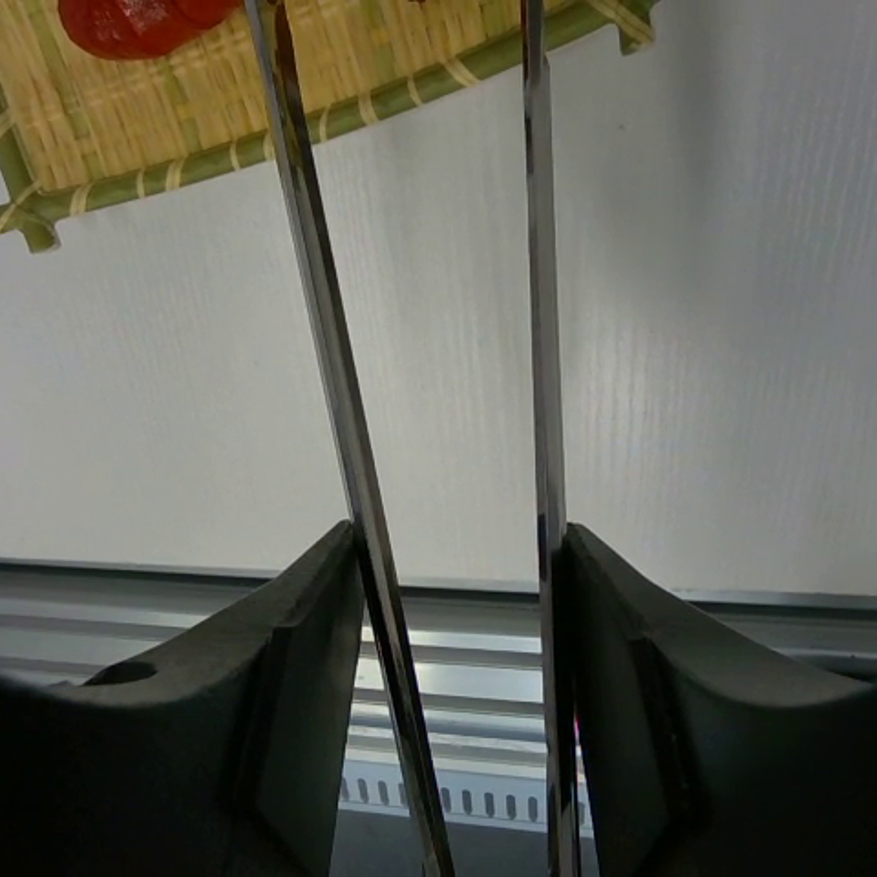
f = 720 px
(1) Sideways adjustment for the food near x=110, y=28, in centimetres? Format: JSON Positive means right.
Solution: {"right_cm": -9.7}
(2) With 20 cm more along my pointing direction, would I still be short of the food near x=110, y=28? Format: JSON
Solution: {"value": false}
